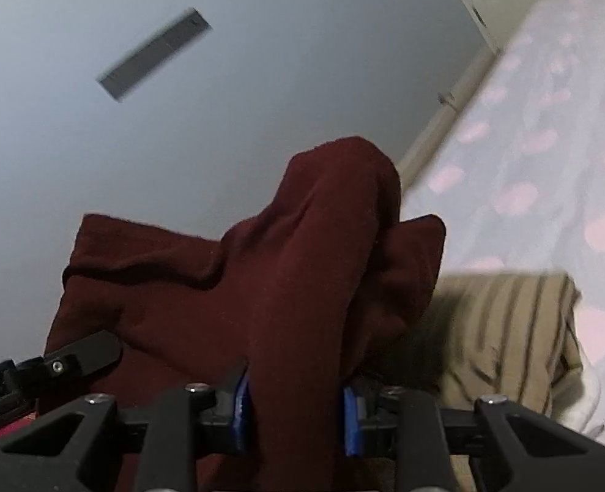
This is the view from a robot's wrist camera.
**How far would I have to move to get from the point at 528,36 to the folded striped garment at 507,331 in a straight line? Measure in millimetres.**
Close to 1166 millimetres.

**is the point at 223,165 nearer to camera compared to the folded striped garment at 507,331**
No.

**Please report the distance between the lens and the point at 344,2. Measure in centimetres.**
It's about 166.9 centimetres away.

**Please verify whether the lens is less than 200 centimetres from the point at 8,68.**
Yes.

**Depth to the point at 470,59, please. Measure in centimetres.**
213.0 centimetres or so.

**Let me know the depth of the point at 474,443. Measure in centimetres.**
Around 8.2 centimetres.

